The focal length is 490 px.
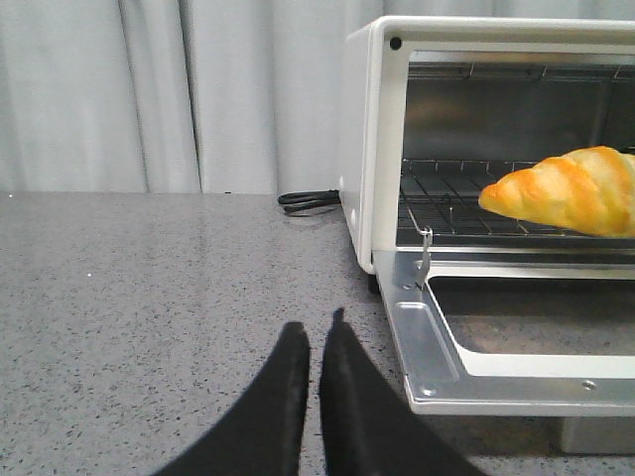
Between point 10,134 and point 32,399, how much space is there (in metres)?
0.513

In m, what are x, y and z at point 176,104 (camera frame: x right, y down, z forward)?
(-0.186, -0.146, 0.638)

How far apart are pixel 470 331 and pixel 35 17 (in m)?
0.633

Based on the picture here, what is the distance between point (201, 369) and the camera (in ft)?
0.971

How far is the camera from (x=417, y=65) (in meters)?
0.350

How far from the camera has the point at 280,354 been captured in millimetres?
93

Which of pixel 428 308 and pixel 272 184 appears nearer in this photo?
pixel 428 308

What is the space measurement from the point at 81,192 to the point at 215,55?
0.264 m

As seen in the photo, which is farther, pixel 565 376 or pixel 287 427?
pixel 565 376

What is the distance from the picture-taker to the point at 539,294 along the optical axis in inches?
15.38

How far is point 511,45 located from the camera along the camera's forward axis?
318 millimetres

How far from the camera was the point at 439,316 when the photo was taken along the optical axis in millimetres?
281

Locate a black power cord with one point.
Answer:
[310, 201]

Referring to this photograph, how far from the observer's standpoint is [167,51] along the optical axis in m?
0.617

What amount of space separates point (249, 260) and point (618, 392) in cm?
31.3

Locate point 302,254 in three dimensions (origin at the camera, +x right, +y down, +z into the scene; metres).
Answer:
(-0.016, 0.037, 0.473)

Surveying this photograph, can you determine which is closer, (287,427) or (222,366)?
(287,427)

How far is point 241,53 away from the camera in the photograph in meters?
0.628
